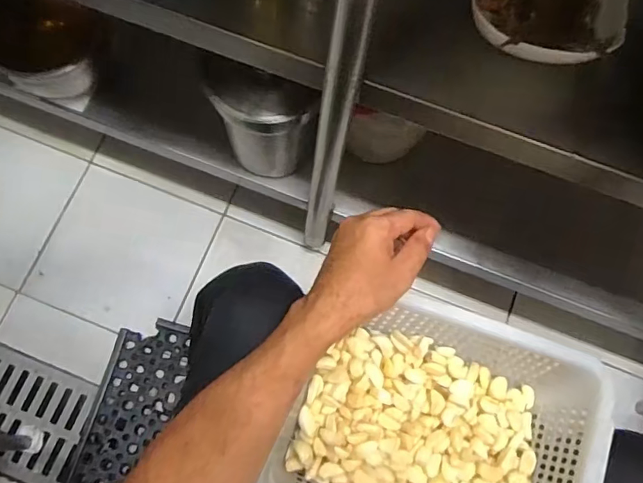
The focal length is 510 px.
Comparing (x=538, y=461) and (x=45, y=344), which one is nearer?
(x=538, y=461)

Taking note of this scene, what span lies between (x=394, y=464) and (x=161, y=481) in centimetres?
24.0

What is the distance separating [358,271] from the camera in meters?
0.429

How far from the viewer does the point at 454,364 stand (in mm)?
553

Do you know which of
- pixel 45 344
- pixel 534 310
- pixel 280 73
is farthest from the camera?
pixel 534 310

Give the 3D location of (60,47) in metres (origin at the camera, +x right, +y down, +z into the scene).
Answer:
(-0.414, -0.304, 0.817)

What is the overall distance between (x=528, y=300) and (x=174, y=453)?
82.0cm

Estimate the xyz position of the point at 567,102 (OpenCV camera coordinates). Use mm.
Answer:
(282, -157, 624)

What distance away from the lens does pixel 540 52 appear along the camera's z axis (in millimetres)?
504

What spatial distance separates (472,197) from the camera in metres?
1.040

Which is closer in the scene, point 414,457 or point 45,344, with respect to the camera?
point 414,457

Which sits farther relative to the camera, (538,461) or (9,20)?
(9,20)

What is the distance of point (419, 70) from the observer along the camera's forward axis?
631 mm

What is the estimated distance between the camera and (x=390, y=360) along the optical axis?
55.1 centimetres

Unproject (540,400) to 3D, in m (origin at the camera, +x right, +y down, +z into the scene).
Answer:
(0.241, 0.177, 0.562)

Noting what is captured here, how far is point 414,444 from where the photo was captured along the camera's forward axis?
0.516 m

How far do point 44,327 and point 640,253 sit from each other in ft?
3.657

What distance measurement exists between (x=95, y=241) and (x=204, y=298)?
1.964 feet

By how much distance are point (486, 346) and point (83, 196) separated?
2.796 feet

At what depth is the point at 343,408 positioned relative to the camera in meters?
0.537

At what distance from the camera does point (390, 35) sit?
2.007 ft

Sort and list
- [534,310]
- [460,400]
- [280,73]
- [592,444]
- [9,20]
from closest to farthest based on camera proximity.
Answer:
[592,444] → [460,400] → [280,73] → [9,20] → [534,310]

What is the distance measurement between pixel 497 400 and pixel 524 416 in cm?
3.5
